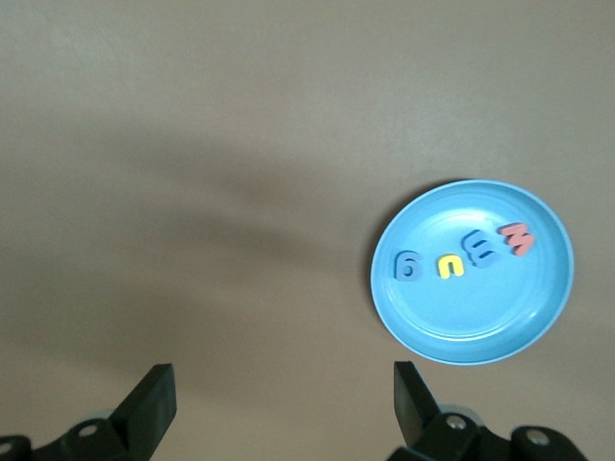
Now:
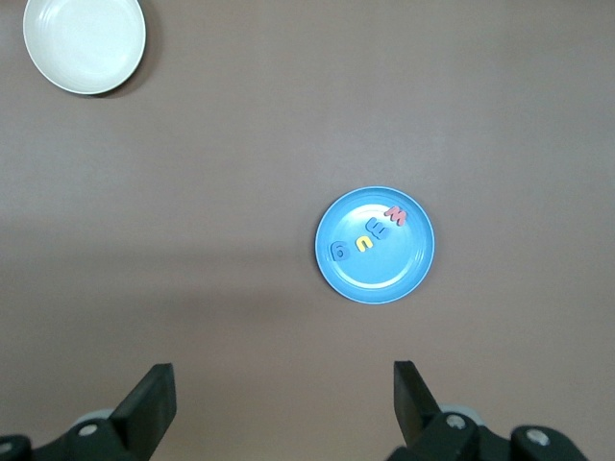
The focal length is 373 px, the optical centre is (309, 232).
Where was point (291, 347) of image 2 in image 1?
[292, 378]
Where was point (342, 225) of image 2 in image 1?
[425, 227]
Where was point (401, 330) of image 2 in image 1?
[458, 402]
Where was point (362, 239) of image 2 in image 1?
[450, 260]
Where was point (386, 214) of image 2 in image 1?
[501, 232]
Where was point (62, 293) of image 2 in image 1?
out of view
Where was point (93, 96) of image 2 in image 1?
out of view
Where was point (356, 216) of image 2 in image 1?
[453, 220]
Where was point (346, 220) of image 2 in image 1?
[434, 222]
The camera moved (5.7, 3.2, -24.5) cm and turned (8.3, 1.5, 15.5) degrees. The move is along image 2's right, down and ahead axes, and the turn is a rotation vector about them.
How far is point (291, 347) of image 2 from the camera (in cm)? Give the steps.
Match in image 1: (292, 378)
Lens distortion: small
Corrected for the turn = (292, 378) rotated by (-8.3, -1.5, -15.5) degrees = (331, 444)
Parallax in y = 444 − 347 = 97 px
Pixels from centre = 444 − 232 = 212 px
Depth = (focal length × move down − pixels from centre × move ahead) / parallax = (373 × 3.2 − 212 × (-24.5)) / 97 = (1193.6 − (-5194)) / 97 = 6387.6 / 97 = 65.9 cm
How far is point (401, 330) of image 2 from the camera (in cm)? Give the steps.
Match in image 1: (458, 402)
Lens distortion: small
Corrected for the turn = (458, 402) rotated by (-8.3, -1.5, -15.5) degrees = (507, 420)
Parallax in x = 507 − 401 = 106 px
Pixels from centre = 507 − 309 = 198 px
Depth = (focal length × move right − pixels from centre × move ahead) / parallax = (373 × 5.7 − 198 × (-24.5)) / 106 = (2126.1 − (-4851)) / 106 = 6977.1 / 106 = 65.8 cm
